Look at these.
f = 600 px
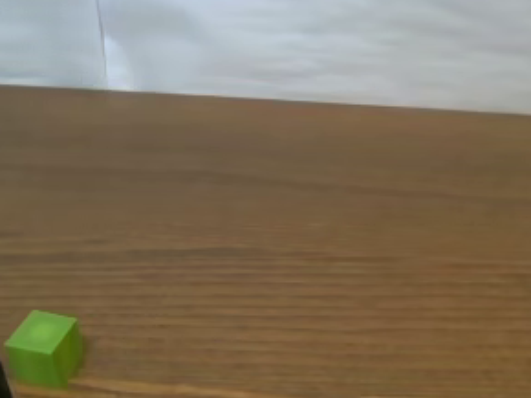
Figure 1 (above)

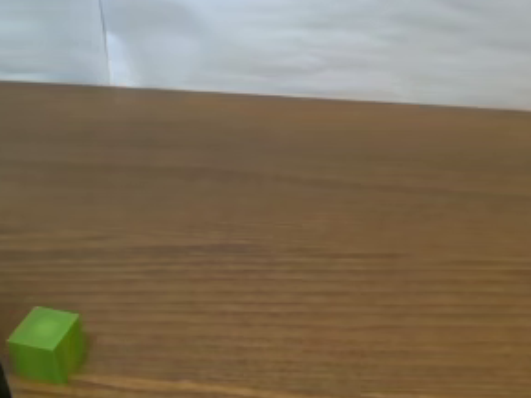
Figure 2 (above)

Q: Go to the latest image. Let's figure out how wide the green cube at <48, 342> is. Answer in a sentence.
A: It measures about 3.7 centimeters.
